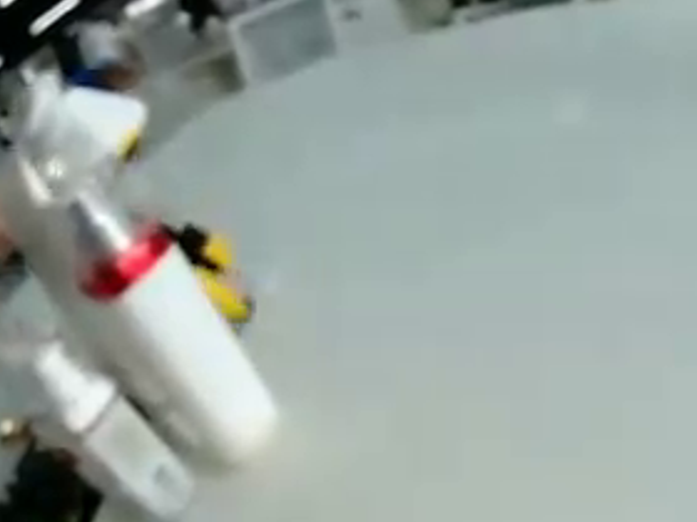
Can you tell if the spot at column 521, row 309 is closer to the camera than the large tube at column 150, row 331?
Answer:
nope
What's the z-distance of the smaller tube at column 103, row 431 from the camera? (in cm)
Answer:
That's 19.5 cm.
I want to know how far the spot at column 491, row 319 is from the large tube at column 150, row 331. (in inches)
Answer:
Roughly 7.0 in in a straight line.
